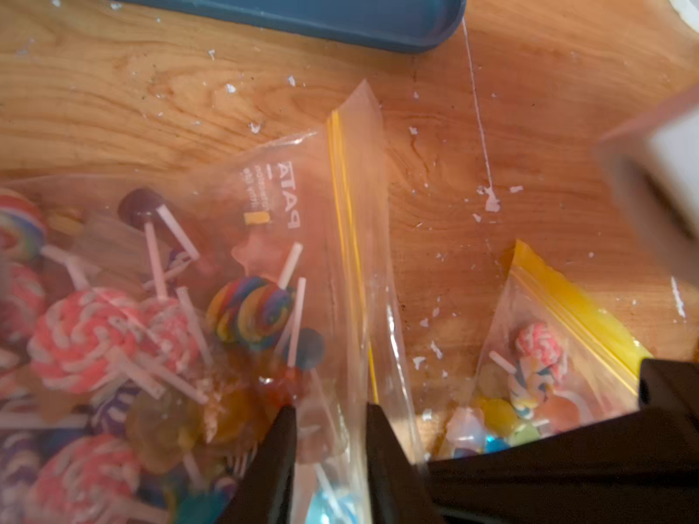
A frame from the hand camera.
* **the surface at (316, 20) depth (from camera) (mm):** 128
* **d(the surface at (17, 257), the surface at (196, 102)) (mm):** 77
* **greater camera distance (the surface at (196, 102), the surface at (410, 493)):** surface at (196, 102)
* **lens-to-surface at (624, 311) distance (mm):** 204
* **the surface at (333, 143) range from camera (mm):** 133
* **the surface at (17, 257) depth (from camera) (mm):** 78
